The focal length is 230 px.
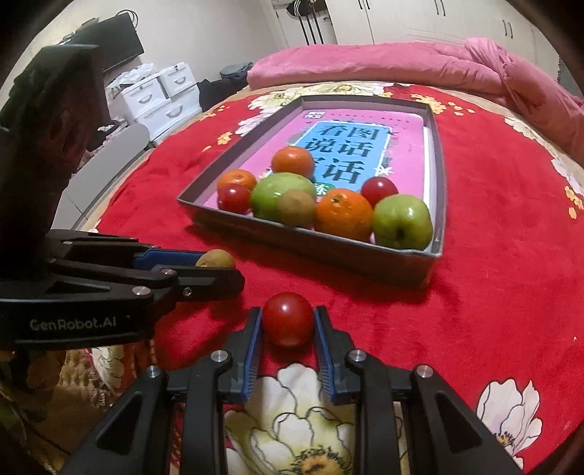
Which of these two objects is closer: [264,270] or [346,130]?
[264,270]

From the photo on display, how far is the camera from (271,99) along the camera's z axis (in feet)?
1.424

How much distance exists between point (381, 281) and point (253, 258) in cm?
9.7

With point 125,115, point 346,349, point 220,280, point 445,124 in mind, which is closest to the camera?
point 346,349

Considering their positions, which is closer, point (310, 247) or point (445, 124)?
point (310, 247)

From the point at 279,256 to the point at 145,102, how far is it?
1502 mm

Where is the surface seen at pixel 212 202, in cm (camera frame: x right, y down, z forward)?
(-8.5, -5.8, 23.0)

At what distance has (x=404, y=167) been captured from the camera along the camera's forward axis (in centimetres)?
19.7

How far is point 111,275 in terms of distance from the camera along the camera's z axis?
68 mm

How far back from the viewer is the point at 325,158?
0.231 m

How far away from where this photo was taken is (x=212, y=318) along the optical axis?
5.96 inches

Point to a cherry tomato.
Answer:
(288, 323)

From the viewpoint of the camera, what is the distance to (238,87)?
1.406 m

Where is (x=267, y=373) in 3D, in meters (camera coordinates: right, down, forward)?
(-0.013, 0.070, 0.119)

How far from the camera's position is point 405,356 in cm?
10.3

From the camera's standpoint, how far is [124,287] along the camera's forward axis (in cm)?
6.3

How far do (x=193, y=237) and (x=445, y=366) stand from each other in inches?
9.10

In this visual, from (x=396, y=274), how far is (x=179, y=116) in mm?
1625
